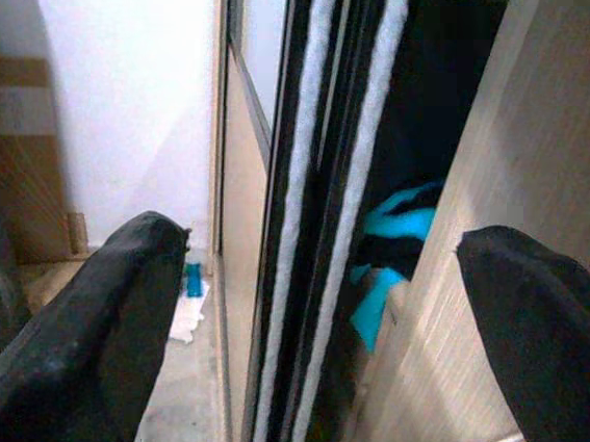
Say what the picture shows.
It shows a gripper's dark fingers in front of panels edged with fuzzy grey strips, with something turquoise in a dark opening.

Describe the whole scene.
Two dark gripper fingers reach in from the left and right sides, in front of light wood-toned panels and dark vertical edges lined with fuzzy grey strips. A bright turquoise item sits in a dark gap on the right. On the left are a pale wall, something brown, and a small teal object near a white item on the floor.

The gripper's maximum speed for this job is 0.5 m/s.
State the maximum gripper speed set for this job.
The maximum gripper speed is 0.5 m/s.

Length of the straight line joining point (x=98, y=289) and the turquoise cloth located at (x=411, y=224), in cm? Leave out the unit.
44.4

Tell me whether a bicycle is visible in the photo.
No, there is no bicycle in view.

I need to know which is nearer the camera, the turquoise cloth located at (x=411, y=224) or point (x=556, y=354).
point (x=556, y=354)

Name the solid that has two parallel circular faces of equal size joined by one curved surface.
A cylinder

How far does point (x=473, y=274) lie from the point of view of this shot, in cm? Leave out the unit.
9.5

